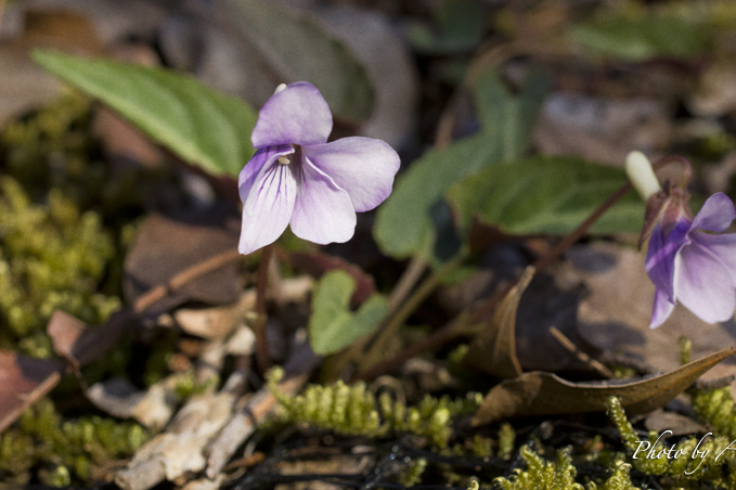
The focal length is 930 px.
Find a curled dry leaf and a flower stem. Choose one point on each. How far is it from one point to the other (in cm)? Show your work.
Curled dry leaf: pixel (592, 392), depth ~ 9.9 cm
Flower stem: pixel (478, 312), depth ~ 11.3 cm
Difference across the image ~ 1.3 cm
Depth difference = 11.3 - 9.9 = 1.4 cm
Distance = sqrt(difference across the image**2 + depth difference**2) = sqrt(1.3**2 + 1.4**2) = 1.9 cm
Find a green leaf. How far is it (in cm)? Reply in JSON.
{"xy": [165, 110], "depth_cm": 11.8}
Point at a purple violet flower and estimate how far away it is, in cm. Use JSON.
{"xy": [696, 250], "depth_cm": 9.8}
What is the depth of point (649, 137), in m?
0.161
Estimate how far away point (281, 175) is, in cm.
9.2
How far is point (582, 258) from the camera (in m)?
0.123
